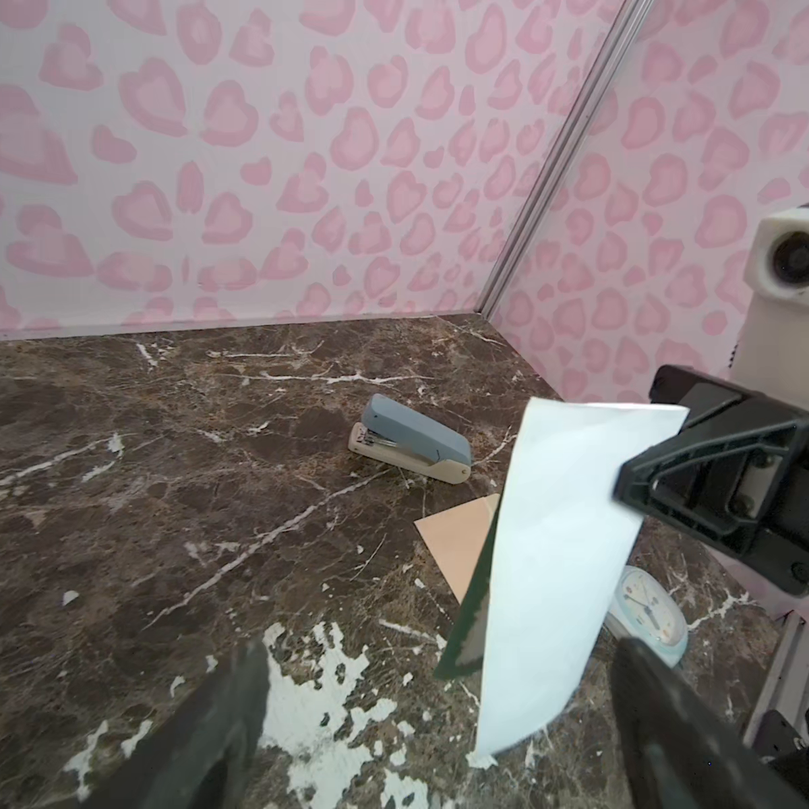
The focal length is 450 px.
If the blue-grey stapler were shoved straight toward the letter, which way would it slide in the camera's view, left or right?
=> right
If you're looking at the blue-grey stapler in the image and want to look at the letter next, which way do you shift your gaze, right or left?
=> right
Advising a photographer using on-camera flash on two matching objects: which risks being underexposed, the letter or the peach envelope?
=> the peach envelope
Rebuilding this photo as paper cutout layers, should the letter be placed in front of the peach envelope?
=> yes
